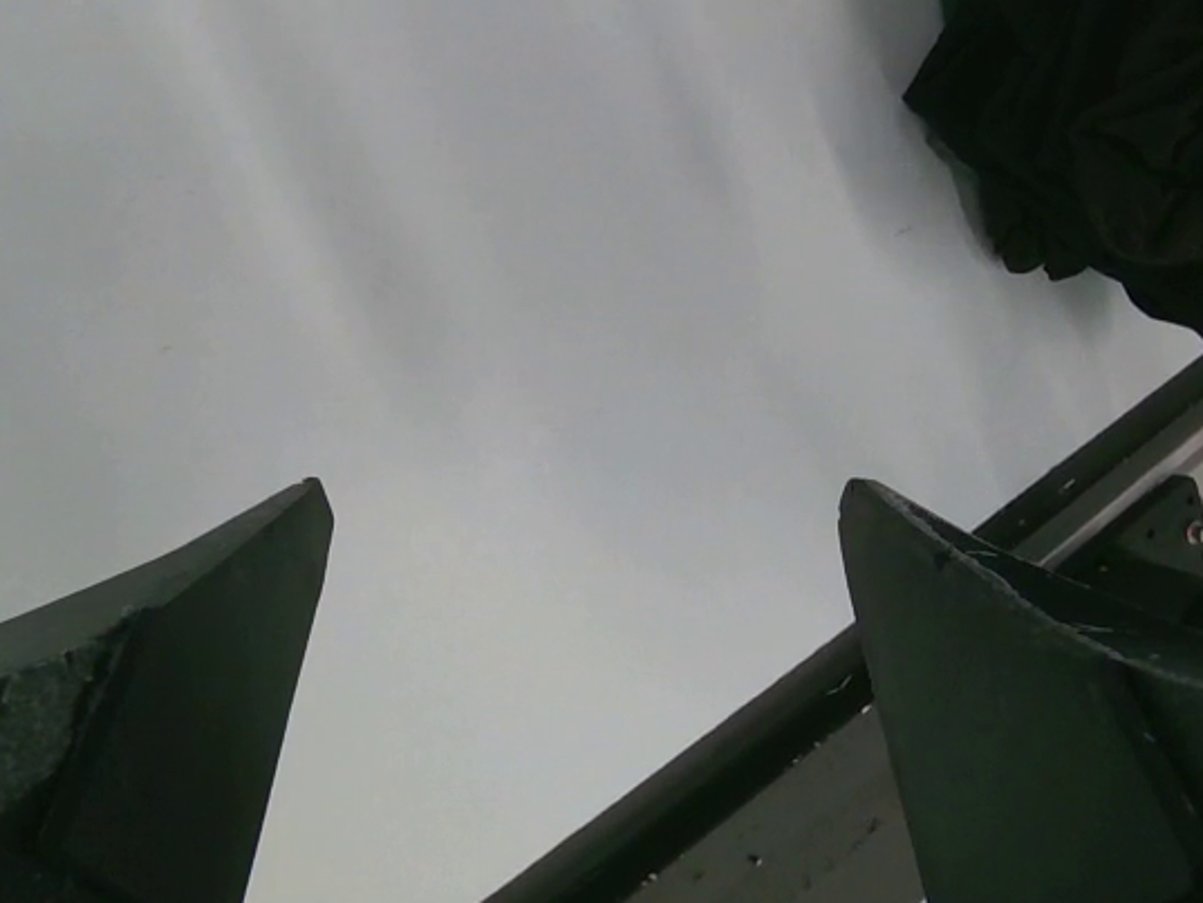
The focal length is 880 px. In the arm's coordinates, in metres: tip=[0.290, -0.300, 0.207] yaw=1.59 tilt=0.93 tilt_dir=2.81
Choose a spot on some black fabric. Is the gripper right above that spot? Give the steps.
Black fabric: pixel (1110, 77)
Spot straight below the gripper: (371, 434)
Gap right in the image ≈ 0.276 m
Gap up in the image ≈ 0.139 m
Image right, in the arm's axes = (cos(yaw), sin(yaw)) = (cos(1.59), sin(1.59)) = (-0.019, 1.000)
Image up, in the arm's axes = (-sin(yaw), cos(yaw)) = (-1.000, -0.019)
Move = gap right × image right + gap up × image up = 0.276 × (-0.019, 1.000) + 0.139 × (-1.000, -0.019) = (-0.144, 0.273) m
New position = tip + move = (0.290, -0.300) + (-0.144, 0.273) = (0.146, -0.027) m
Distance to move = √((-0.144)² + 0.273²) = 0.309 m
Lined up (within 0.02 m)? 0.309 ≥ 0.02, so no
